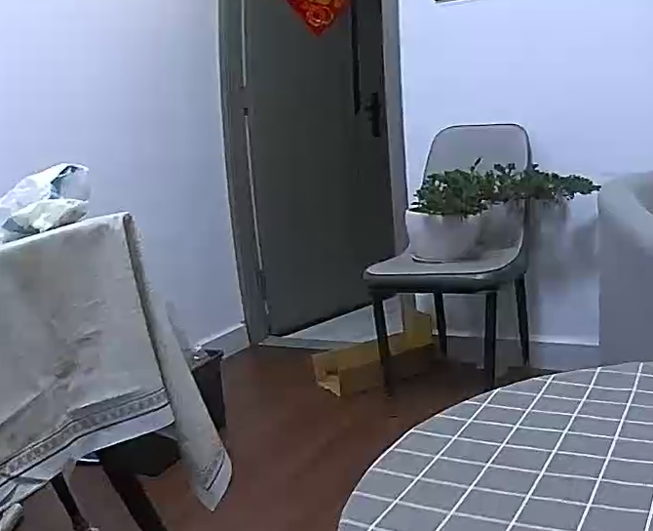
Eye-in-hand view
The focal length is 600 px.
What's the depth of the point at (34, 328) in this frame? [feet] Just the number.
2.2

What's the spatial distance between the point at (569, 306) and the point at (89, 350)? [feet] Just the number.
5.1

How far away does the point at (89, 350) sit from the point where this was shot? [feet] Just the number.
2.4

Find the real distance, not the image one, between the point at (274, 180) and the point at (54, 157). [feet] Just the number.
3.6

The point at (478, 345) is how far from the camera? [feet] Just the number.
6.7

How far off is the point at (296, 45) from whoever took this picture? [feet] Just the number.
9.0

Looking at this photo, what's the depth of the point at (569, 306)? [feet] Just the number.
6.0

Between the point at (274, 180) and the point at (54, 157), which is at greater depth?
point at (274, 180)

